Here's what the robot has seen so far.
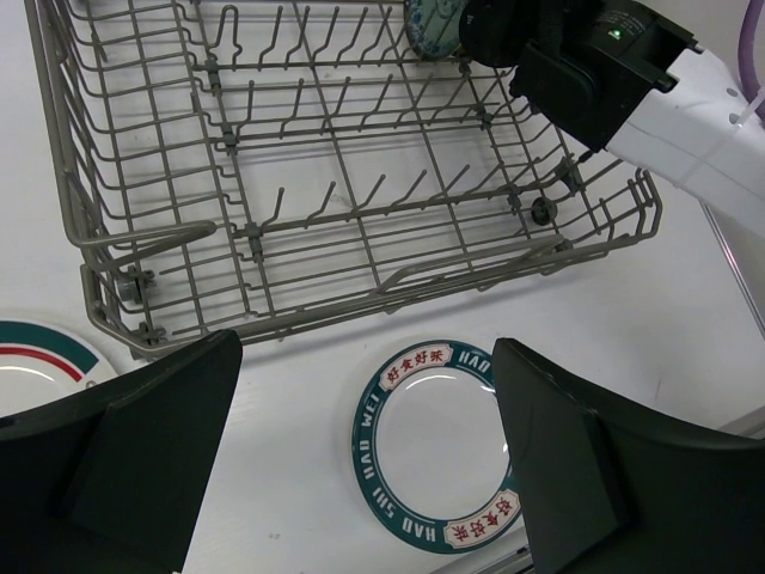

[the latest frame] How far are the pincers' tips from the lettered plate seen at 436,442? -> 35.3 centimetres away.
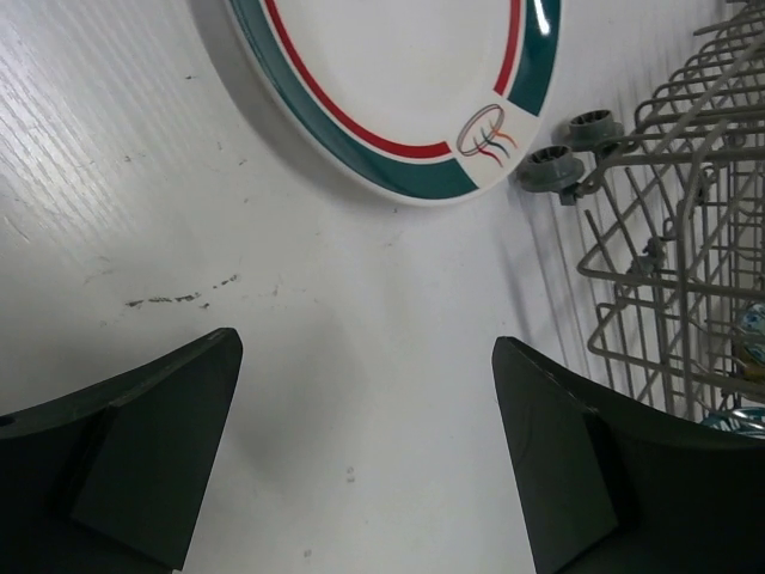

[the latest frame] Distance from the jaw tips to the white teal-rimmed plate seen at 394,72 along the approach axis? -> 13.2 centimetres forward.
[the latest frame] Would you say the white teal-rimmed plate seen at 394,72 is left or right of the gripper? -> Right!
